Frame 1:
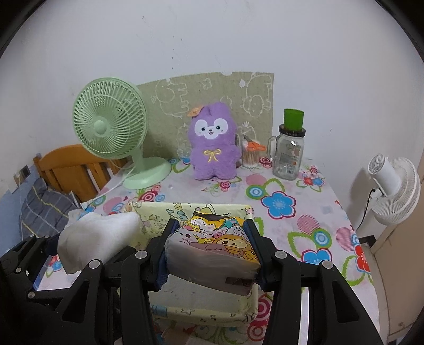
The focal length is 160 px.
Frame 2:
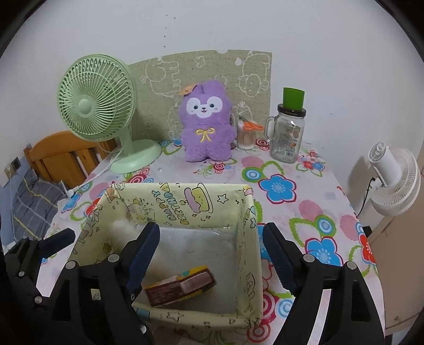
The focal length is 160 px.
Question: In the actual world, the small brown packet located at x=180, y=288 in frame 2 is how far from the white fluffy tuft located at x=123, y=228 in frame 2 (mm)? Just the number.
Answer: 138

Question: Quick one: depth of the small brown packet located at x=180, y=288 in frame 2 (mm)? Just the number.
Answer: 135

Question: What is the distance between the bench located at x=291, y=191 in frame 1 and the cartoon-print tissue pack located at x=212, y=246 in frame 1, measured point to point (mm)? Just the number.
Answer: 370

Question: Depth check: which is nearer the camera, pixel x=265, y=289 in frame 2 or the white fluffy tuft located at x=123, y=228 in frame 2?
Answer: pixel x=265, y=289 in frame 2

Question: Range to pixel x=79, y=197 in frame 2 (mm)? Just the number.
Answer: 338

